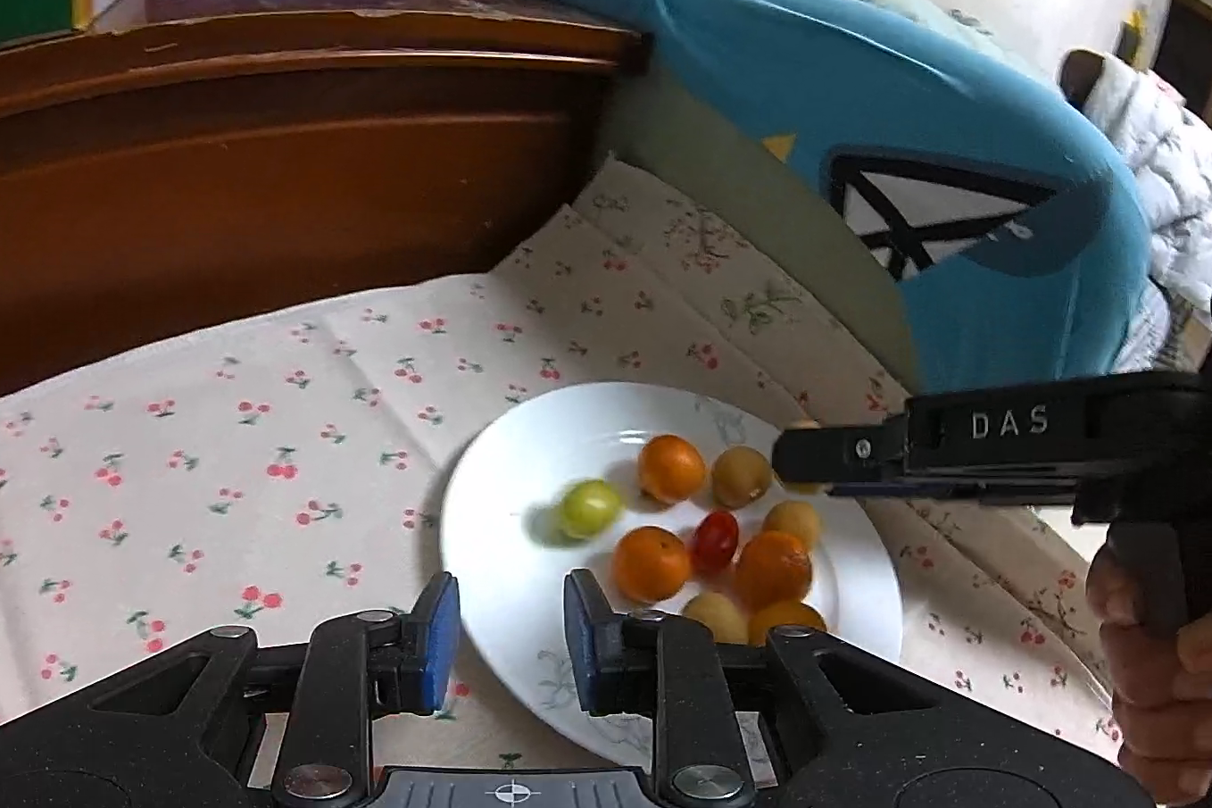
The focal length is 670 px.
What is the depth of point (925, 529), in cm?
27.0
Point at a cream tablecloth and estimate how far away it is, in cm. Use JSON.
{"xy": [155, 487], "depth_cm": 24.5}
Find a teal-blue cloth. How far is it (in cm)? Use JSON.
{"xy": [870, 122], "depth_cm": 24.6}
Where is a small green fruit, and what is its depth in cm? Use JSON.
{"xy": [590, 510], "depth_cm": 25.6}
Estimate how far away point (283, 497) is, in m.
0.258
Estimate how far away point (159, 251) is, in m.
0.296
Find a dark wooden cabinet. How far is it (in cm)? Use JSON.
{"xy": [201, 166], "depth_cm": 27.9}
